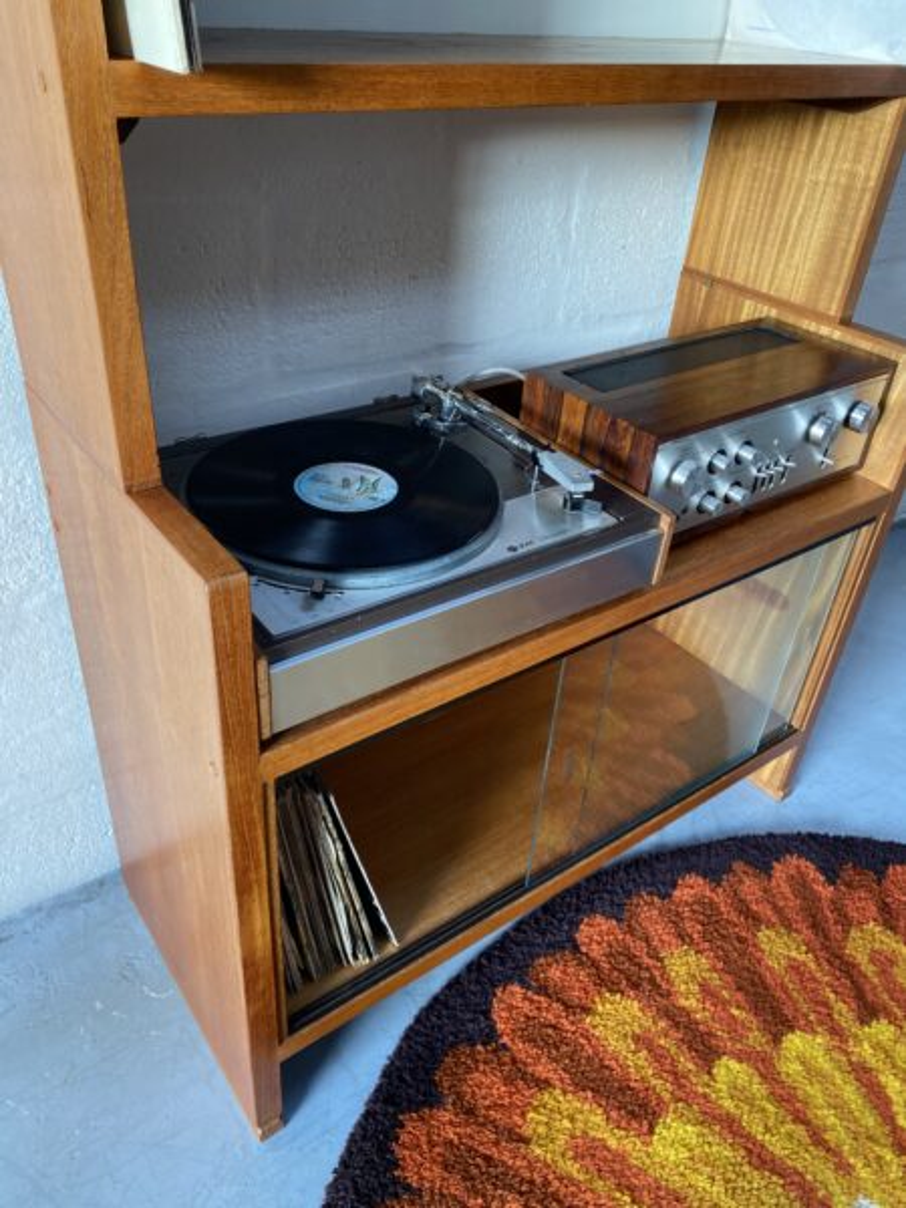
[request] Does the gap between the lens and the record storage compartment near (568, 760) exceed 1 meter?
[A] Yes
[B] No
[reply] [A] Yes
